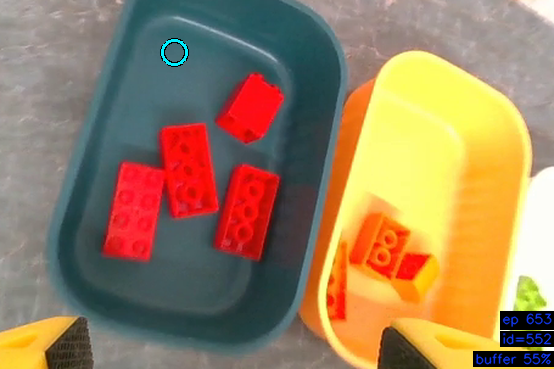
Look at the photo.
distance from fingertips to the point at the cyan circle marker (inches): 12
